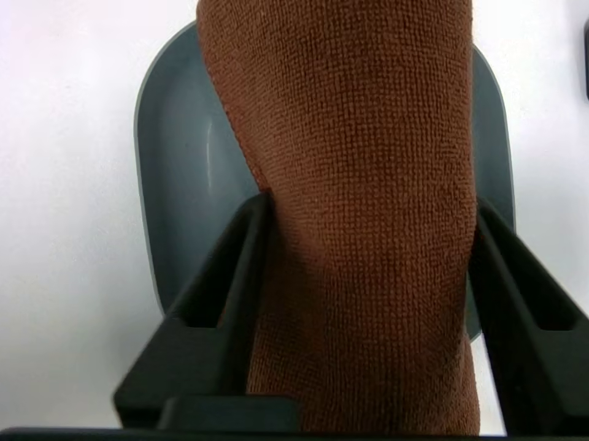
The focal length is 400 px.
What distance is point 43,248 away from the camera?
0.503 ft

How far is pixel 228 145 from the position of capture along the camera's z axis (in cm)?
15.6

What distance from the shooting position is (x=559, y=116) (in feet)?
0.623

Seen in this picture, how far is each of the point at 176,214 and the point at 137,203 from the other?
18mm

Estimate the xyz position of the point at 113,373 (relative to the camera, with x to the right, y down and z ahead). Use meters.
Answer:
(-0.069, 0.059, 0.158)

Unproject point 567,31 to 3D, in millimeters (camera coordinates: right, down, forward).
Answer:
(139, -96, 190)

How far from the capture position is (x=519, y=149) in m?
0.186

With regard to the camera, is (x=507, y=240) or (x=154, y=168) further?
(x=154, y=168)

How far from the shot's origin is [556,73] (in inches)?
7.46

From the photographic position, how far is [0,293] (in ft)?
0.496

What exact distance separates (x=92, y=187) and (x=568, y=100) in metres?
0.223

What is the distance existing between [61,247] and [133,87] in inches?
2.60

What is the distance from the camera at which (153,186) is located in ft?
0.491

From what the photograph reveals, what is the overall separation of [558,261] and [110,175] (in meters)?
0.210

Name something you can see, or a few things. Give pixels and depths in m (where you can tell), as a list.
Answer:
- brown terry towel (361,154)
- shallow grey-blue dish (188,122): 0.152 m

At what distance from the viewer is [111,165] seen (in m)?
0.157
